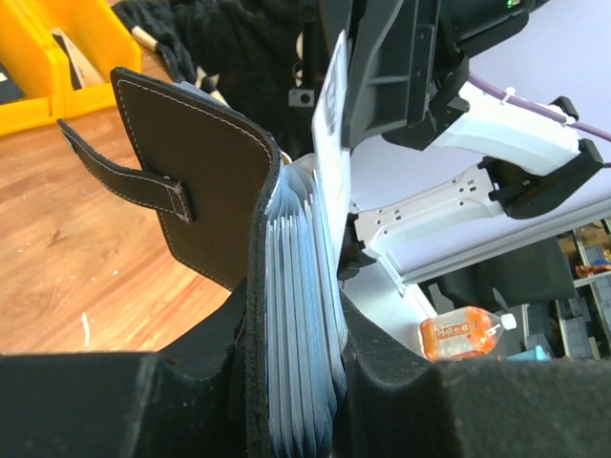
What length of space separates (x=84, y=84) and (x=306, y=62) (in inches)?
15.98

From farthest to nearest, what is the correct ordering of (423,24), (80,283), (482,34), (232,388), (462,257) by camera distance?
(462,257) > (80,283) > (482,34) > (423,24) > (232,388)

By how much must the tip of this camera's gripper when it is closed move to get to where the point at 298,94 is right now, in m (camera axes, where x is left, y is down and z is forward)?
(0.001, -0.098, 0.092)

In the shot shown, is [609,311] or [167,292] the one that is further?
[609,311]

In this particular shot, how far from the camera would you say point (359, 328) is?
9.7cm

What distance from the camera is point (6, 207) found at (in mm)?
402

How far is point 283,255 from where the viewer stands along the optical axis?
3.32 inches

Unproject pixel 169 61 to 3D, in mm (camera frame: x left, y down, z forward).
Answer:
(218, -267, 654)

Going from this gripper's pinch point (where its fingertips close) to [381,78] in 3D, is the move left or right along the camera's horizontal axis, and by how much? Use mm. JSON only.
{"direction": "right", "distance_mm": 40}

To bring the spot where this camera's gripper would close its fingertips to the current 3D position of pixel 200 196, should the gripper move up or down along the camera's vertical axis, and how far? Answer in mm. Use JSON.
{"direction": "up", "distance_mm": 33}

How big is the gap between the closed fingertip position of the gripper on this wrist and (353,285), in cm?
70.5

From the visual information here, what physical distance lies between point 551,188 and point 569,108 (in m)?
0.09

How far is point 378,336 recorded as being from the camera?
0.09 m

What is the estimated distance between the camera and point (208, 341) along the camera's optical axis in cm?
8.8

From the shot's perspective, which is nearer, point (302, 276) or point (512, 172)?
point (302, 276)

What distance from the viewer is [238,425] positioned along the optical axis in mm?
78

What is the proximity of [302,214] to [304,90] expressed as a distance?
167mm

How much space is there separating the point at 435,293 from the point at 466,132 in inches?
95.67

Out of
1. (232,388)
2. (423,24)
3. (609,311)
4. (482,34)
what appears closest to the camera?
(232,388)

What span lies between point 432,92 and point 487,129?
94 millimetres

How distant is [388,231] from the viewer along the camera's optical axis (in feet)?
1.93

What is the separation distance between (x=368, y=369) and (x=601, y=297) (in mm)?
5657

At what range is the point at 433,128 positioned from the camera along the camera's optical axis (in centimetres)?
34.4

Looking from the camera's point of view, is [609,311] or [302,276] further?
[609,311]

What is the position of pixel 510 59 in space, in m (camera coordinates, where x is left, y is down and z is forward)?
(-0.355, -0.294, 0.718)

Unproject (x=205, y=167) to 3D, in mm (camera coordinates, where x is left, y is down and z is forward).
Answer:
(35, -22, 146)

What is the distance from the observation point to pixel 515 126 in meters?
0.40
